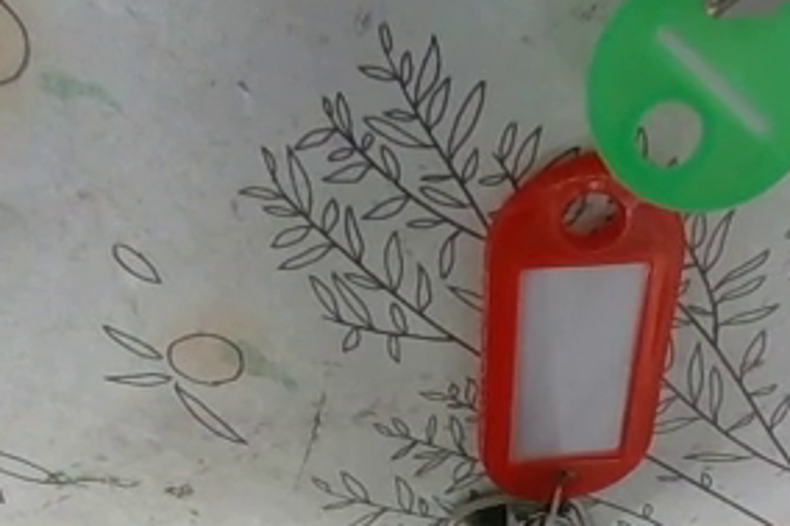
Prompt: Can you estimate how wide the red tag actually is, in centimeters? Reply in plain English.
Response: Somewhere near 2 centimeters.

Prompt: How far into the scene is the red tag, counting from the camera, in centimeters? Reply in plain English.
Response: The depth is 12 centimeters.

